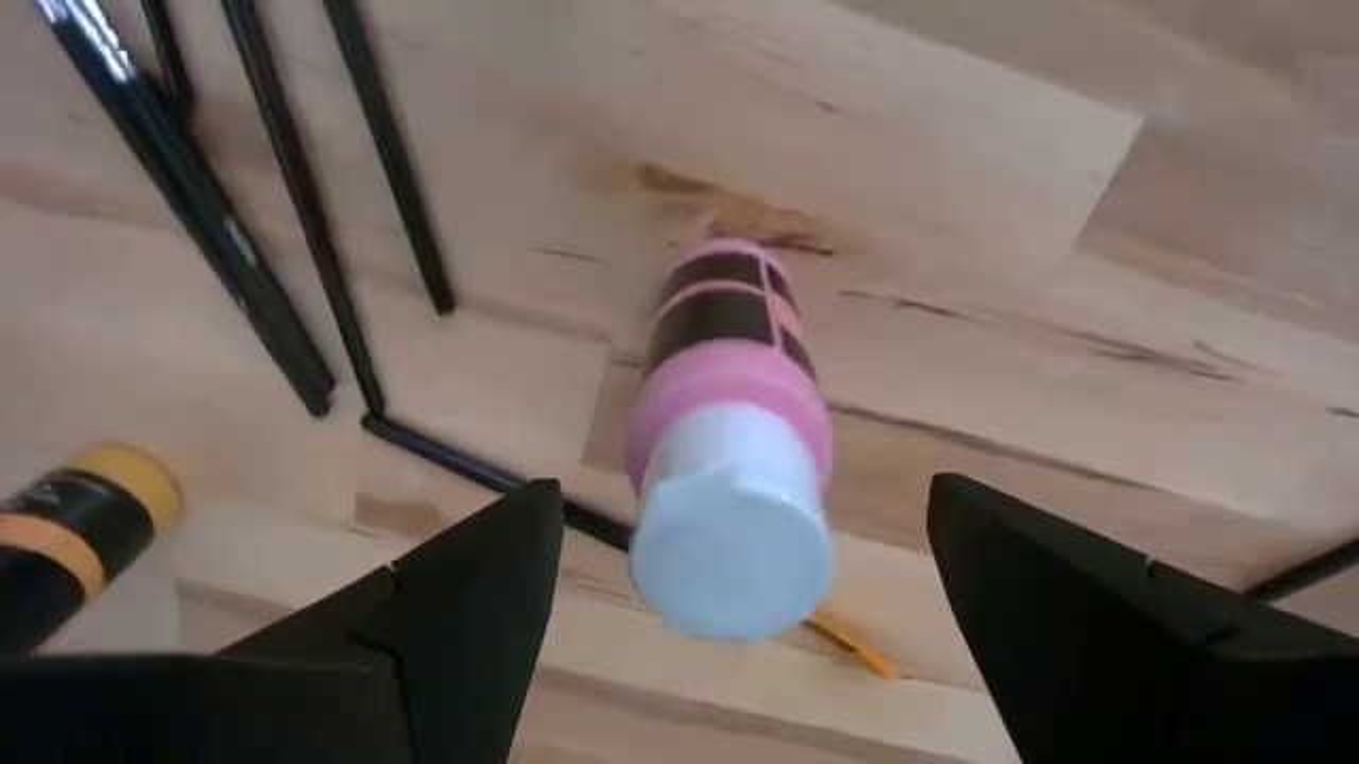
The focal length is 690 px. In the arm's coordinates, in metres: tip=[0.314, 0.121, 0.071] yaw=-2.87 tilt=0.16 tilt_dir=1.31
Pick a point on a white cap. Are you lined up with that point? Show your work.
White cap: at (733, 521)
Going straight down, the gripper lands at: (758, 497)
Error right in the image ≈ -0.004 m
Error up in the image ≈ 0.012 m, ignoring height (the point only appears below the landing spot because of the viewpoint)
Image right, in the arm's axes = (cos(yaw), sin(yaw)) = (cos(-2.87), sin(-2.87)) = (-0.963, -0.268)
Image up, in the arm's axes = (-sin(yaw), cos(yaw)) = (0.268, -0.963)
Move = error right × image right + error up × image up = -0.004 × (-0.963, -0.268) + 0.012 × (0.268, -0.963) = (0.007, -0.010) m
Target = tip + move = (0.314, 0.121) + (0.007, -0.010) = (0.321, 0.111) m
Distance to move = √(0.007² + (-0.010)²) = 0.012 m
Lined up (within 0.02 m)? 0.012 < 0.02, so yes
